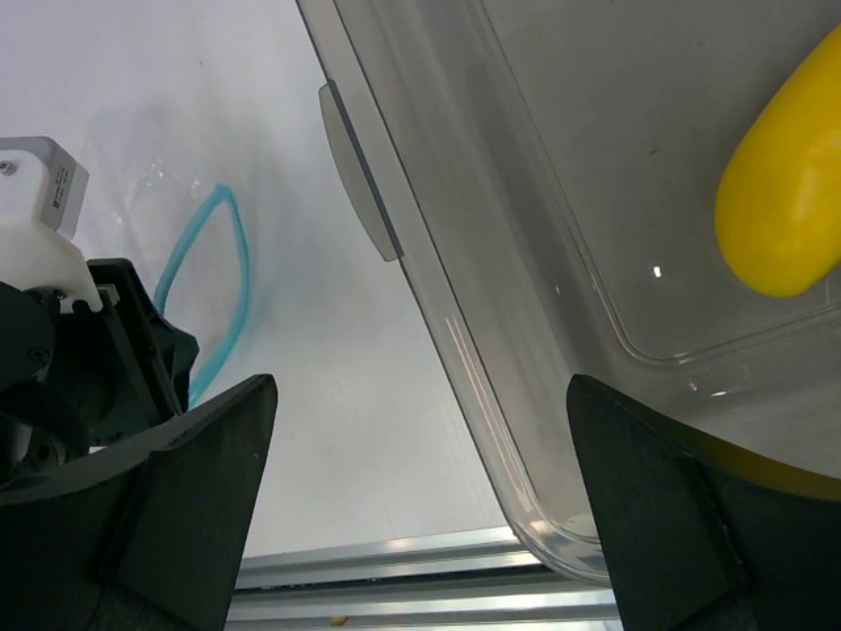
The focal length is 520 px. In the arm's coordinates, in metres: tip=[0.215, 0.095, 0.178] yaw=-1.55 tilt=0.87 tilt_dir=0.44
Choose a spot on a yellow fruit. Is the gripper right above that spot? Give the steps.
Yellow fruit: pixel (778, 200)
Spot straight below the gripper: (551, 328)
Error right in the image ≈ 0.102 m
Error up in the image ≈ 0.060 m
Image right, in the arm's axes = (cos(yaw), sin(yaw)) = (cos(-1.55), sin(-1.55)) = (0.021, -1.000)
Image up, in the arm's axes = (-sin(yaw), cos(yaw)) = (1.000, 0.021)
Move = error right × image right + error up × image up = 0.102 × (0.021, -1.000) + 0.060 × (1.000, 0.021) = (0.062, -0.101) m
New position = tip + move = (0.215, 0.095) + (0.062, -0.101) = (0.277, -0.006) m
Distance to move = √(0.062² + (-0.101)²) = 0.119 m
Lined up (within 0.02 m)? 0.119 ≥ 0.02, so no
